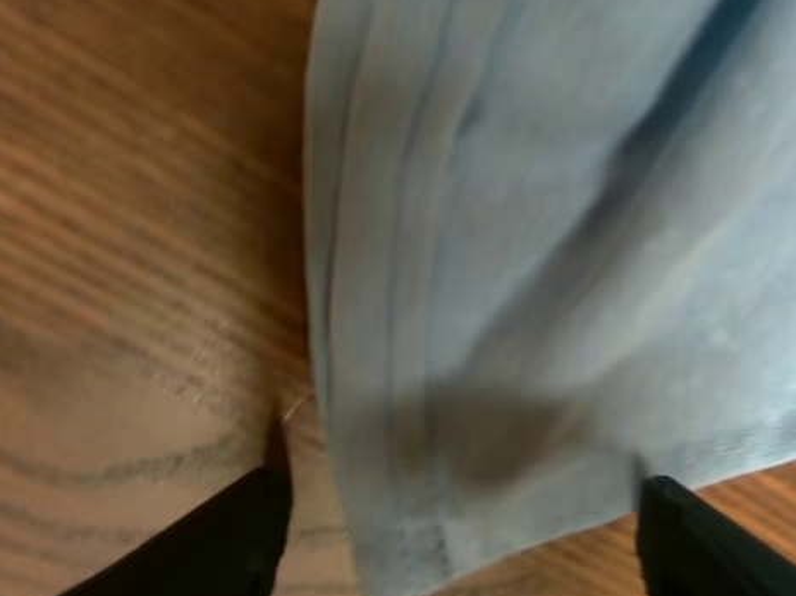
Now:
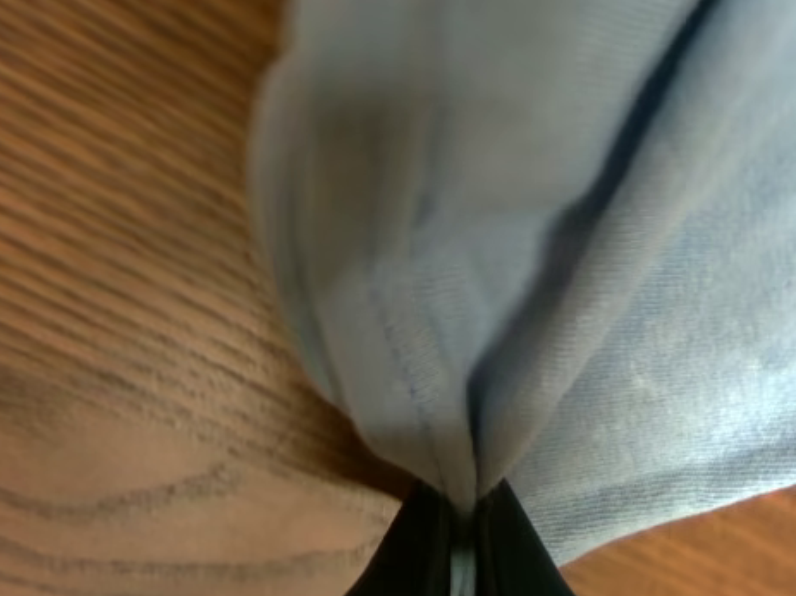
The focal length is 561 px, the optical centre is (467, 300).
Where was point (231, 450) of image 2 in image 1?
[240, 421]
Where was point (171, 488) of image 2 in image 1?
[179, 457]
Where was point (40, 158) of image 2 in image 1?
[65, 121]
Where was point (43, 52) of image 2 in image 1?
[74, 15]
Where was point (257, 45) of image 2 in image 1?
[285, 17]
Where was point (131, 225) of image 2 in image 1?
[152, 191]
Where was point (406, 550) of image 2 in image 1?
on the gripper
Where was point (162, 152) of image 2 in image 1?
[187, 119]
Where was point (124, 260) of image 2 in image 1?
[144, 226]
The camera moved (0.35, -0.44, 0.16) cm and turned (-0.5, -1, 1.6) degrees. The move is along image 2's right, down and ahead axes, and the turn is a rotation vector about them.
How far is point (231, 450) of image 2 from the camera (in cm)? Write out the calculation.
Match in image 1: (240, 421)
Lens distortion: small
With the camera's turn undone = (240, 421) rotated by (0.5, 1, -1.6) degrees = (255, 421)
Parallax in y = 421 - 450 = -29 px
Pixels from centre = 421 - 300 = 121 px
Depth = (focal length * move down - pixels from centre * move ahead) / parallax = (561 * (-0.44) - 121 * 0.16) / (-29) = (-246.84 - 19.36) / (-29) = -266.2 / (-29) = 9.2 cm
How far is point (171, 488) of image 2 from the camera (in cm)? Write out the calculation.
Match in image 1: (179, 457)
Lens distortion: small
With the camera's turn undone = (179, 457) rotated by (0.5, 1, -1.6) degrees = (196, 458)
Parallax in y = 458 - 488 = -30 px
Pixels from centre = 458 - 300 = 158 px
Depth = (focal length * move down - pixels from centre * move ahead) / parallax = (561 * (-0.44) - 158 * 0.16) / (-30) = (-246.84 - 25.28) / (-30) = -272.12 / (-30) = 9.1 cm
